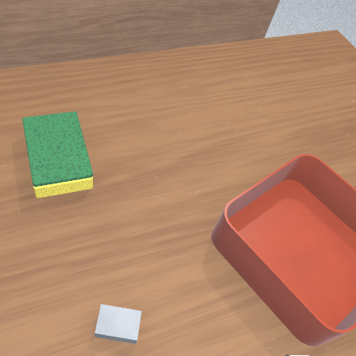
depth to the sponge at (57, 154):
36.6 cm
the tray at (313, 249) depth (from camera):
38.5 cm
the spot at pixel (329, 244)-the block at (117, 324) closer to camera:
The block at (117, 324)
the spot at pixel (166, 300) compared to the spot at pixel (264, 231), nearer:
The spot at pixel (166, 300)
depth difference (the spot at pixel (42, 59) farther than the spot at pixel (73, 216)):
30.6 cm
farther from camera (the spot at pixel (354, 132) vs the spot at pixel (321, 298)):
The spot at pixel (354, 132)
